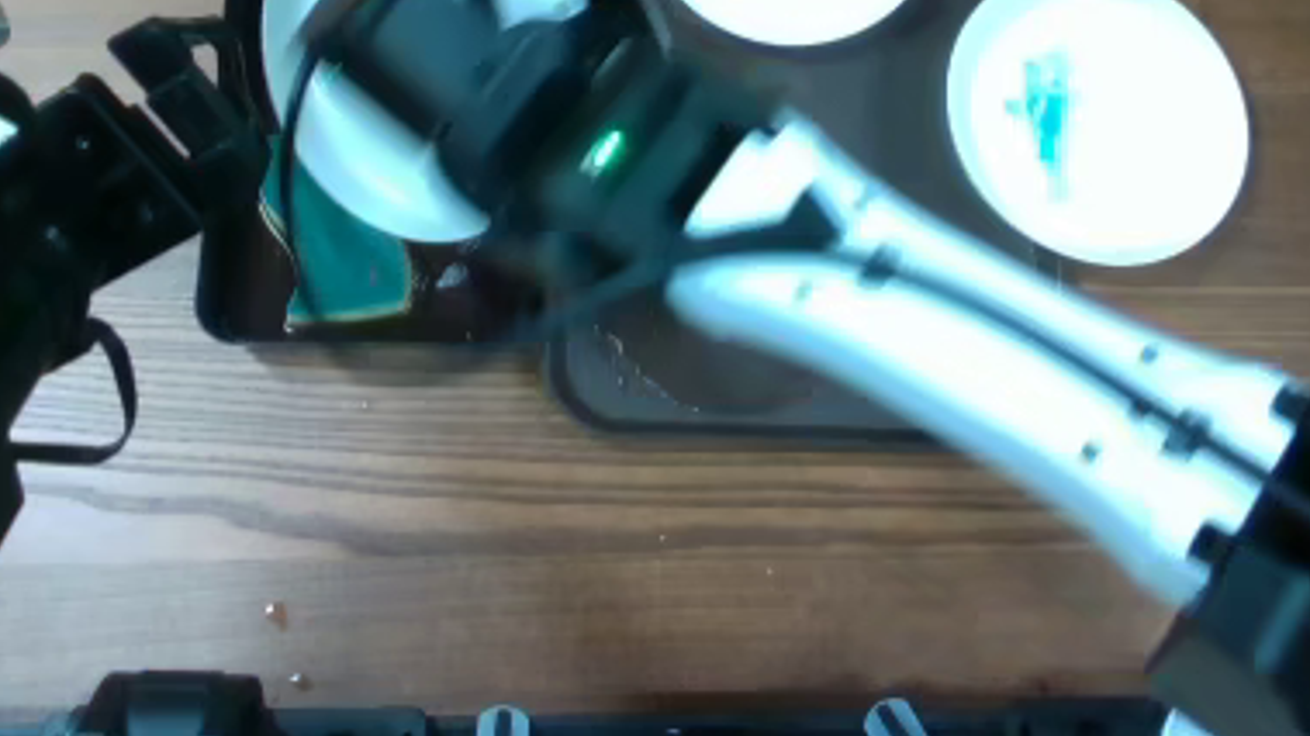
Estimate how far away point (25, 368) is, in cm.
47.0
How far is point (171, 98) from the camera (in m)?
0.538
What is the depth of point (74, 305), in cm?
50.5
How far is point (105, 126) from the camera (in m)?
0.521
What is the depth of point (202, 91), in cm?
53.6
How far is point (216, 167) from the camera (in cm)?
55.2
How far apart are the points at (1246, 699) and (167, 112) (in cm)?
38.5
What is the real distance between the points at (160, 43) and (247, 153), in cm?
4.7
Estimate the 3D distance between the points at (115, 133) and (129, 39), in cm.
3.4
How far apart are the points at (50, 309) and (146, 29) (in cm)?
10.3
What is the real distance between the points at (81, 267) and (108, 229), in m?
0.025
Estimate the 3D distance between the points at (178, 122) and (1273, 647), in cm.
37.8
